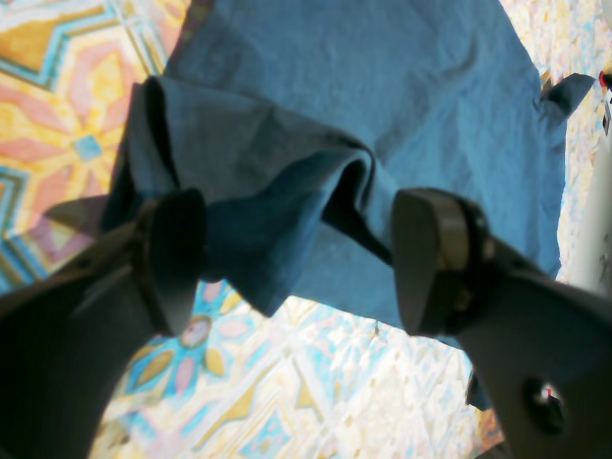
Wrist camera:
### Depth reading at pixel x=337, y=429 (centimetres)? Number only.
23.9

### how far away is the shirt at x=406, y=96 from the camera in this shot
[centimetres] Number only.
24.9

### Pixel x=231, y=147 — depth (centimetres)? Number only.
14.1

### Please report the distance between the lens and pixel x=71, y=114. [centimetres] Number only.
12.1

